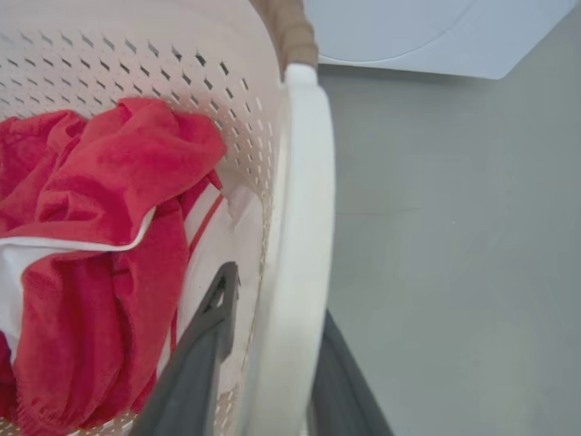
Prompt: Is the distance from the camera to point (x=232, y=176) greater than the distance to point (x=195, y=223)? (Y/N)
Response: Y

Prompt: What's the camera depth reading for point (x=111, y=358)? Report lengths in cm.
Response: around 10 cm

Prompt: Range to point (x=172, y=217)? Report lengths in cm.
Response: around 13 cm

